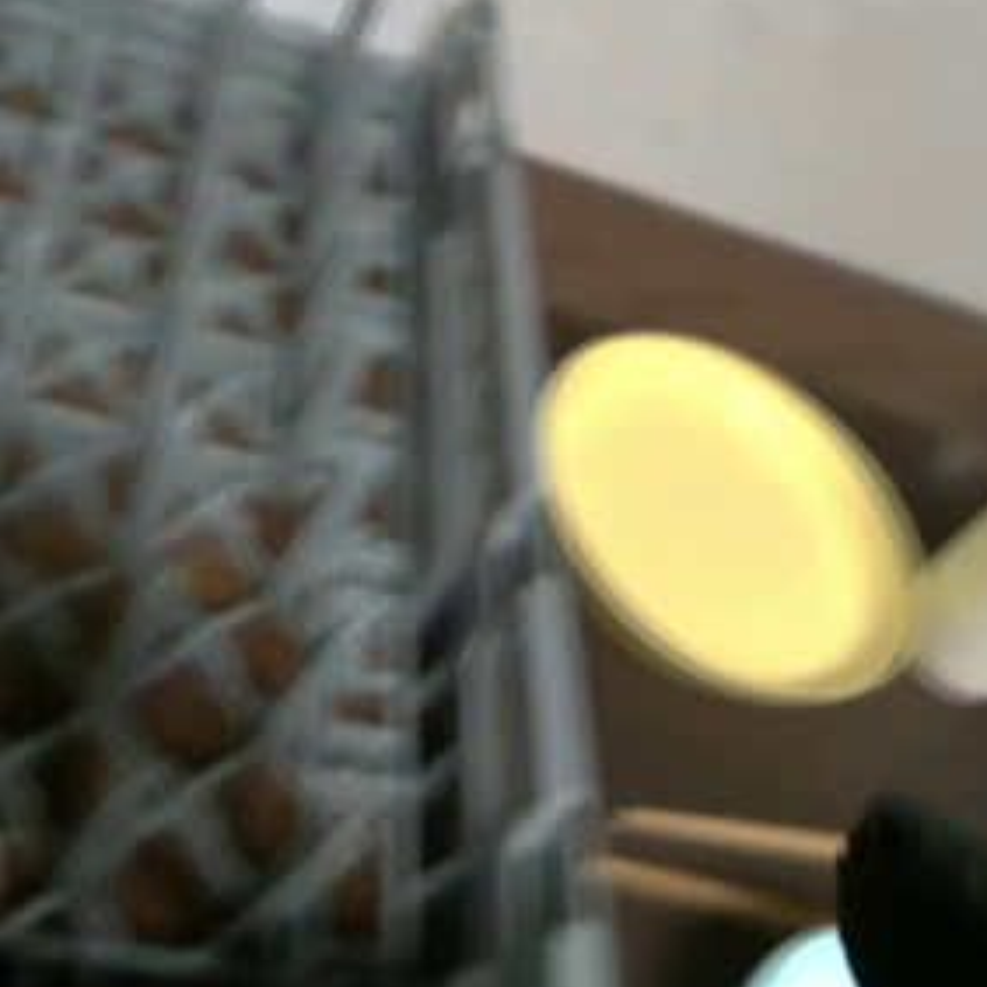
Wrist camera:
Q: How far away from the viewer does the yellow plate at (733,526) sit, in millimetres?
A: Estimated at 506 millimetres.
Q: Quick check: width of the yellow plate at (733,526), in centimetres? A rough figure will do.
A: Probably around 19 centimetres.
